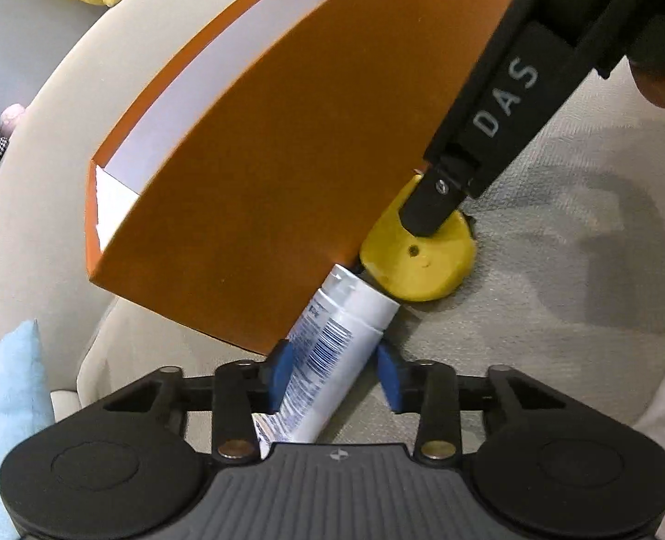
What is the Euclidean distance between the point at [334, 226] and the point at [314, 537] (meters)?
I'd say 0.156 m.
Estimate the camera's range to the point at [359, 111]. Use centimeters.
Its depth is about 15.5 cm.
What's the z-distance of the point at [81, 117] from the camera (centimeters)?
It's roughly 34.4 cm from the lens.
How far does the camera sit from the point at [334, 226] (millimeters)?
I'd estimate 183 mm.
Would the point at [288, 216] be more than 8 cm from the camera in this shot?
yes
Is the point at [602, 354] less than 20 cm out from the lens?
yes
